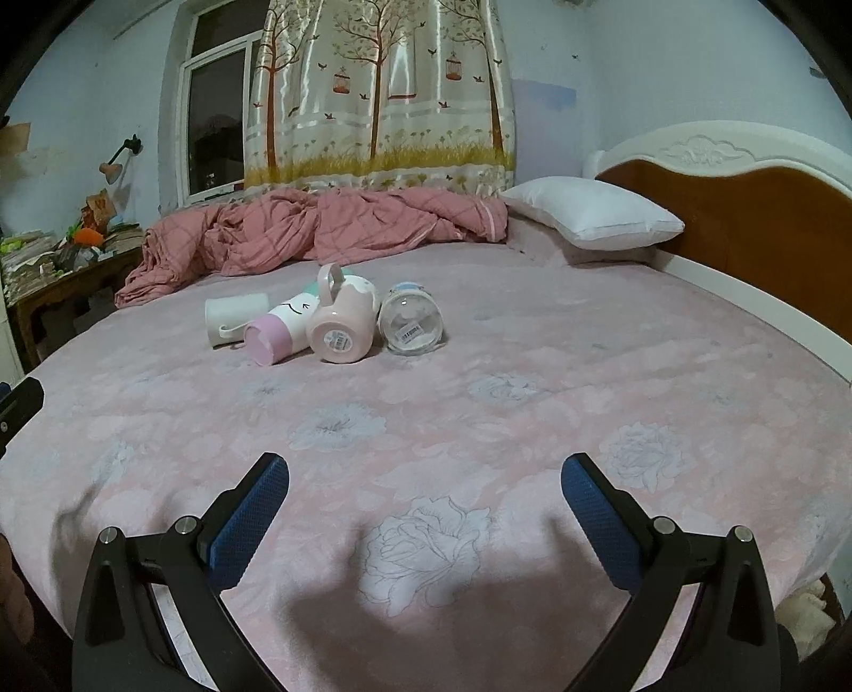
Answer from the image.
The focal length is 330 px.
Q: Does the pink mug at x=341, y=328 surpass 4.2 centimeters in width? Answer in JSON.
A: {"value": true}
